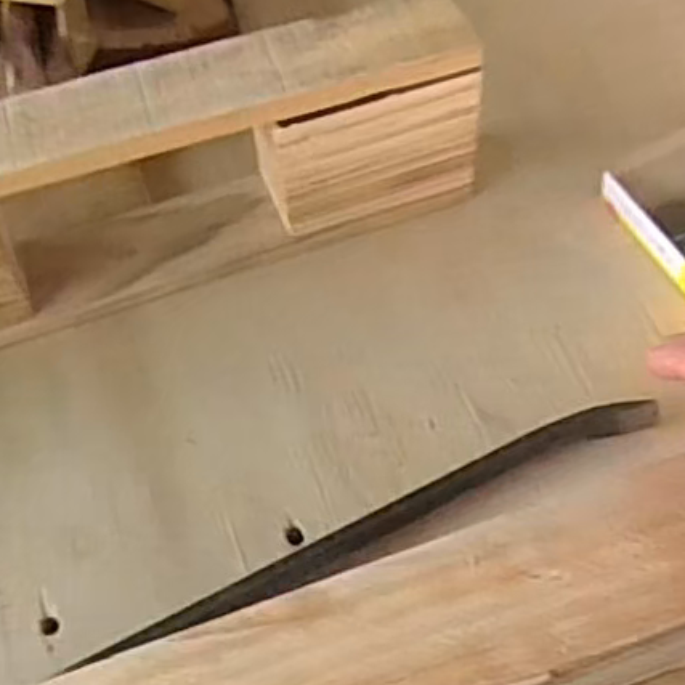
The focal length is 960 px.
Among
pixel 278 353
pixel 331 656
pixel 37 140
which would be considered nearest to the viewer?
pixel 331 656

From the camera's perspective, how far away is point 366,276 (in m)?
0.566

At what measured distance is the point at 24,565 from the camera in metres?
0.489

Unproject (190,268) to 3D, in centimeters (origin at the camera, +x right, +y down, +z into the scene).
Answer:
(-9.1, -4.4, 57.3)

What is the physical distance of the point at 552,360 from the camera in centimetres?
53.5

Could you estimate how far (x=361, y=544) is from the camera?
1.558 feet

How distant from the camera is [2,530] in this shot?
0.502 metres

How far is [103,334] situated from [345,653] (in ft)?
0.919

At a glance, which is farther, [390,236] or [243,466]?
[390,236]

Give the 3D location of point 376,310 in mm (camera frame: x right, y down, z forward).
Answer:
(20, -18, 557)

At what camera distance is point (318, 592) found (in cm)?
35.3

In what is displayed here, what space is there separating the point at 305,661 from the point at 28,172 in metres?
0.274

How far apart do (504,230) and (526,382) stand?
0.348 ft

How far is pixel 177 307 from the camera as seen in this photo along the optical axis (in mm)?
562

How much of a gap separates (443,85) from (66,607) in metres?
0.333

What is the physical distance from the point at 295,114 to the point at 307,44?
43 mm

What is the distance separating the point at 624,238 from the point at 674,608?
0.282 metres

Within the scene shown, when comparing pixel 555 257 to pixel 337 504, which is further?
pixel 555 257

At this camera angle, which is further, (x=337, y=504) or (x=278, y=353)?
(x=278, y=353)

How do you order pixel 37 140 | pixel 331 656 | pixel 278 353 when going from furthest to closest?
1. pixel 278 353
2. pixel 37 140
3. pixel 331 656

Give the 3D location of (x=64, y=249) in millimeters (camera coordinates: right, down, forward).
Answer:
(-164, -54, 568)

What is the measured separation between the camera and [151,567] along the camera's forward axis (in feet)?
1.575

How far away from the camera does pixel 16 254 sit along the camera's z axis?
55.9 cm
